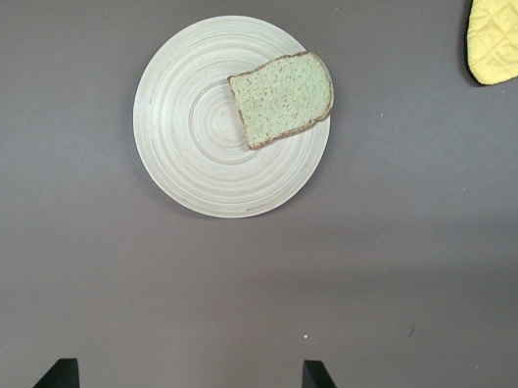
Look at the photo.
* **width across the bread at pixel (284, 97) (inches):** 5.5
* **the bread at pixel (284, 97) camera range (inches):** 22.4
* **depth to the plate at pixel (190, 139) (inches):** 24.1
